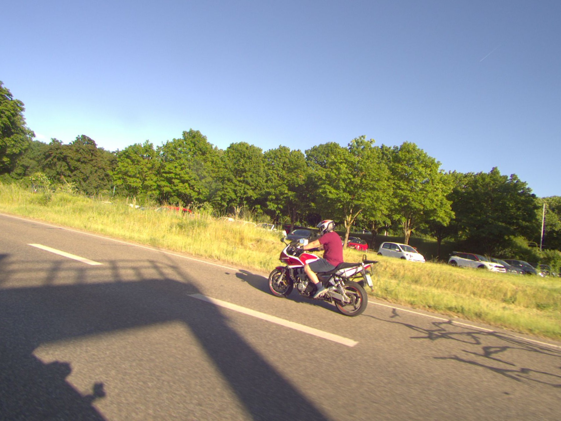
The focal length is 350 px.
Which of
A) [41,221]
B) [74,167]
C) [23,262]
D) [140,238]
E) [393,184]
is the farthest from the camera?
[74,167]

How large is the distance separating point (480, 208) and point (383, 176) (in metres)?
20.0

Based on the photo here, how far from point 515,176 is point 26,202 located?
50.5 m

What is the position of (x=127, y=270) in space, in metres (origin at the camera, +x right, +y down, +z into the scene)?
(-3.49, 1.31, 7.85)

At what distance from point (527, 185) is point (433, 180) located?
1347 centimetres

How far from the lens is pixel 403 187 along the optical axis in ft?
117

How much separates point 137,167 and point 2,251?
147 feet

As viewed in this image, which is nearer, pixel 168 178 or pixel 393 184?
pixel 393 184

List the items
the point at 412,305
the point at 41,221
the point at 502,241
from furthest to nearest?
the point at 502,241, the point at 41,221, the point at 412,305

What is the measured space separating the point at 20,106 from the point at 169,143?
20.8 meters

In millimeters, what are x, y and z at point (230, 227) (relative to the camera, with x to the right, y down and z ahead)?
(-2973, 982, 20692)

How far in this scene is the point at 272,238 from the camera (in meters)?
19.9

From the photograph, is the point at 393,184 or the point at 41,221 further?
the point at 393,184

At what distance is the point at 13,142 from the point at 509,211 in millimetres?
56538

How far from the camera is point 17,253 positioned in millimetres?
8017

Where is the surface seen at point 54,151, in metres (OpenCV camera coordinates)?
(-40.16, -10.13, 61.84)

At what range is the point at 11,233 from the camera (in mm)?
11173

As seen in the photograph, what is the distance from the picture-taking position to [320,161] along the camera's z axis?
186 feet

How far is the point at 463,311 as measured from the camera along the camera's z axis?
772cm

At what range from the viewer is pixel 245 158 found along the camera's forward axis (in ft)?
150

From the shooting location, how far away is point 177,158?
48.7 metres

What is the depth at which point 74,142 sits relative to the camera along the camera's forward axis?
212 feet

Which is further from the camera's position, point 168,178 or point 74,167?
point 74,167
